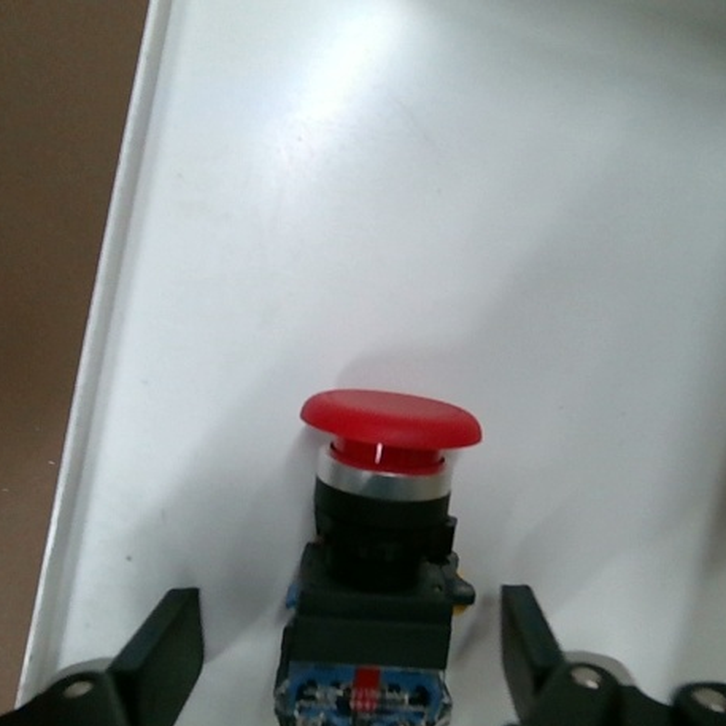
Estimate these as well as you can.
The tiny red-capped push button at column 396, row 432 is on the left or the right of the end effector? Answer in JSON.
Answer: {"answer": "right"}
